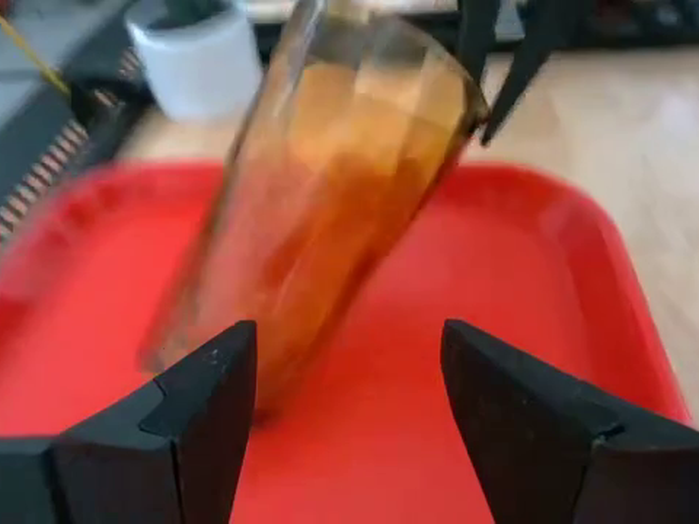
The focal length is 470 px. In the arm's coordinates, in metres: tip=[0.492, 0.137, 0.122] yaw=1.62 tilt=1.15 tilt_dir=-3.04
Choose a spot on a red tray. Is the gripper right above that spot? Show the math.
Red tray: pixel (510, 262)
Where the gripper would land: (372, 520)
Error right in the image: about 0.091 m
Error up in the image: about 0.128 m
Image right, in the arm's axes = (cos(yaw), sin(yaw)) = (cos(1.62), sin(1.62)) = (-0.049, 0.999)
Image up, in the arm's axes = (-sin(yaw), cos(yaw)) = (-0.999, -0.049)
Move = error right * image right + error up * image up = 0.091 * (-0.049, 0.999) + 0.128 * (-0.999, -0.049) = (-0.132, 0.085) m
New position = tip + move = (0.492, 0.137) + (-0.132, 0.085) = (0.360, 0.222) m
Distance to move = sqrt((-0.132)^2 + 0.085^2) = 0.157 m
Lined up (within 0.02 m)? 0.157 >= 0.02, so no
